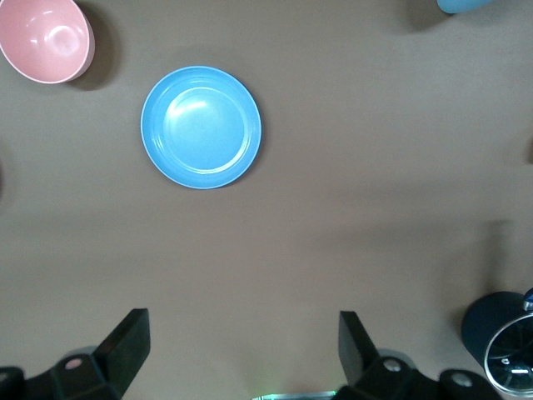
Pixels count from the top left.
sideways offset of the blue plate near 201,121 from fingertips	Left 10.0 cm
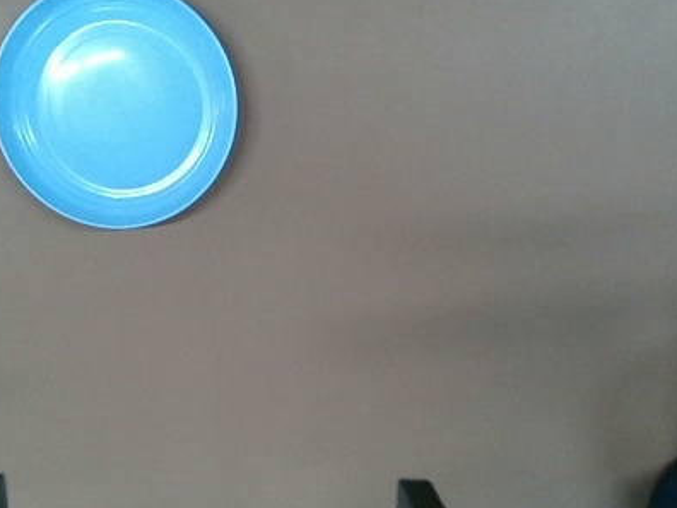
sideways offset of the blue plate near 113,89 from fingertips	Left 10.0 cm
